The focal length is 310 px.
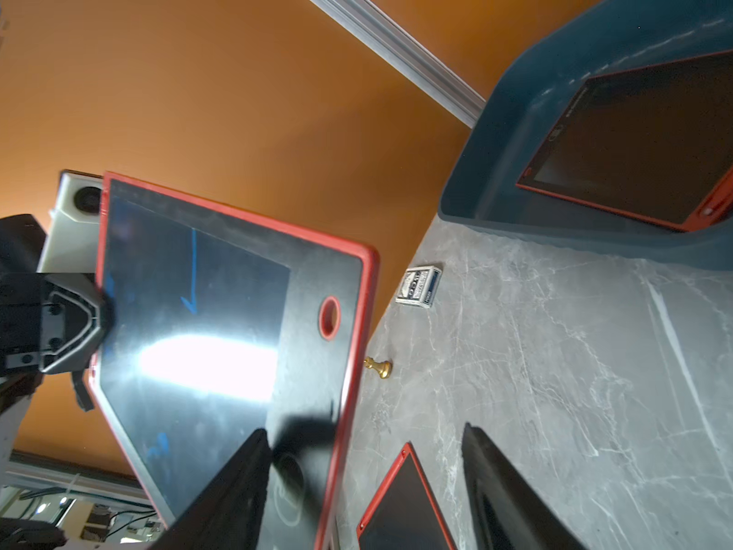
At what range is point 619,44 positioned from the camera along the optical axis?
33.1 centimetres

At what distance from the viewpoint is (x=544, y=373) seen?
0.956ft

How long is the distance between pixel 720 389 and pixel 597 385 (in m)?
0.070

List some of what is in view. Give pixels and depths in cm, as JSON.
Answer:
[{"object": "box", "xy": [507, 142], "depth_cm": 46.7}]

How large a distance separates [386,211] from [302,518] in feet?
2.019

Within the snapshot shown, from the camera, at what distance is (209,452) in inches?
5.23

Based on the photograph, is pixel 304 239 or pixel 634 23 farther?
pixel 634 23

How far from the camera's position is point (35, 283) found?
0.215m

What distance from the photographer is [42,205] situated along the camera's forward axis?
53.1cm

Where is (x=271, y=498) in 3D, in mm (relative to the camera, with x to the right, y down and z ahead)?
(-32, 70, 105)

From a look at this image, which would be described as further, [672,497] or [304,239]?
[672,497]

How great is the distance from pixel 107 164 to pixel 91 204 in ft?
1.322

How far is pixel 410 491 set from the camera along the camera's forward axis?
38.4 centimetres

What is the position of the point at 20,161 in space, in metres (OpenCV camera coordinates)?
(-0.576, -0.177, 0.509)

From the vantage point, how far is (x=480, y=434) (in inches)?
3.46

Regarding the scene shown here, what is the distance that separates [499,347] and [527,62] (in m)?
0.360

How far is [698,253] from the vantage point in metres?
0.186

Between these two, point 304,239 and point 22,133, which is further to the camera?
point 22,133
